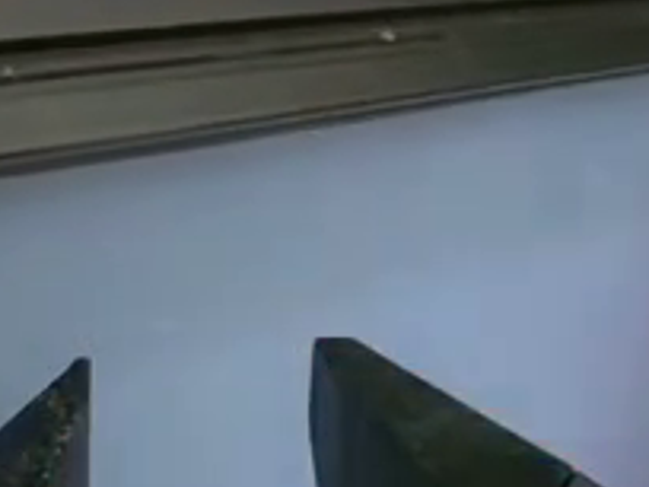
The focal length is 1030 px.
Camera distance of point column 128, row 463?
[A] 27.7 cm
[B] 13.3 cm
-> B
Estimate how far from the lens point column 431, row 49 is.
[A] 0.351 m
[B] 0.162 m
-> B
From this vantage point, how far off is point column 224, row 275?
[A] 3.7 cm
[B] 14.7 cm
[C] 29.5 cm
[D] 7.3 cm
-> B
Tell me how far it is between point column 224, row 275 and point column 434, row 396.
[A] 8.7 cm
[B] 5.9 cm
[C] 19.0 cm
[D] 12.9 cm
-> B
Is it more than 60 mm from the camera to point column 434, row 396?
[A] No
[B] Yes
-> B
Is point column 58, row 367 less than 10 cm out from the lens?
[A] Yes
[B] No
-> B
